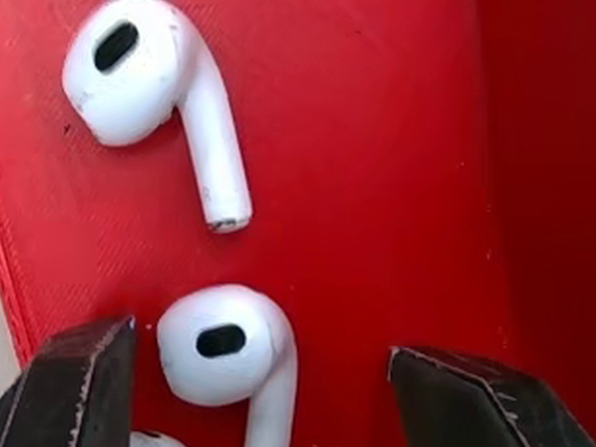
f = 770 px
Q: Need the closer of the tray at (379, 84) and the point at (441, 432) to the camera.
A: Closer: the point at (441, 432)
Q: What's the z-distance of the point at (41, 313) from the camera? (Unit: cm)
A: Looks like 10.6 cm.
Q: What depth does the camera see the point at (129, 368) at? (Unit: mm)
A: 98 mm or so.
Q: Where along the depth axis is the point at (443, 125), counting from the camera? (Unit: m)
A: That's 0.118 m.
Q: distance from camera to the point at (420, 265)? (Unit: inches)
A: I'd estimate 4.6 in.
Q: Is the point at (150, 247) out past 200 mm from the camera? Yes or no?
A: no
